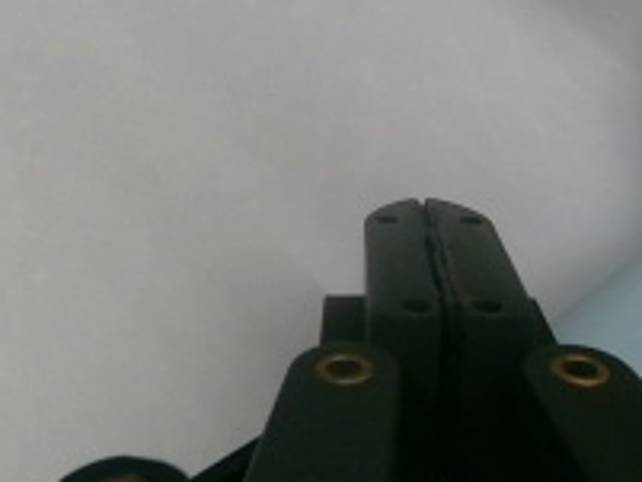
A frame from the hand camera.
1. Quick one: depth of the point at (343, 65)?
0.150 meters
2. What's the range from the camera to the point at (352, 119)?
0.143 meters
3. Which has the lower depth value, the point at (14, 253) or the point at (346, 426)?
the point at (346, 426)
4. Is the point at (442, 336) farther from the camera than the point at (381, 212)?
no
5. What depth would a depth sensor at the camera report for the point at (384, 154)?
0.139 meters
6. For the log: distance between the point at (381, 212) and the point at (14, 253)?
0.068 meters
